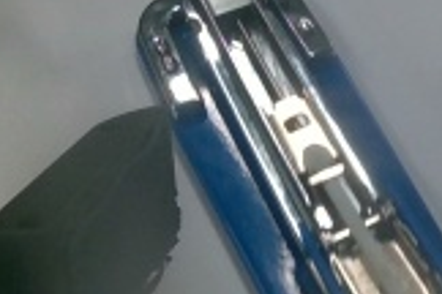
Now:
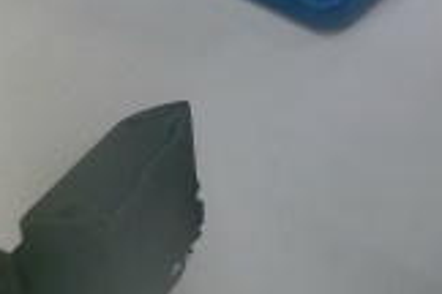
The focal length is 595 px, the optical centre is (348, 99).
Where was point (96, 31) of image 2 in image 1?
hidden
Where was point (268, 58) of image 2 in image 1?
out of view
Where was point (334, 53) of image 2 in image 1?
out of view
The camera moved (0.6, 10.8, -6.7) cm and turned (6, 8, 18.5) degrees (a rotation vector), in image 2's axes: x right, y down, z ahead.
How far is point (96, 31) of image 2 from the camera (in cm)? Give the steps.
Match in image 1: hidden, so can't triangulate
Depth by eye: about 21.2 cm
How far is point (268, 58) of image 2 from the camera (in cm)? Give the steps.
Match in image 1: out of view, so can't triangulate
Depth by eye: about 19.7 cm
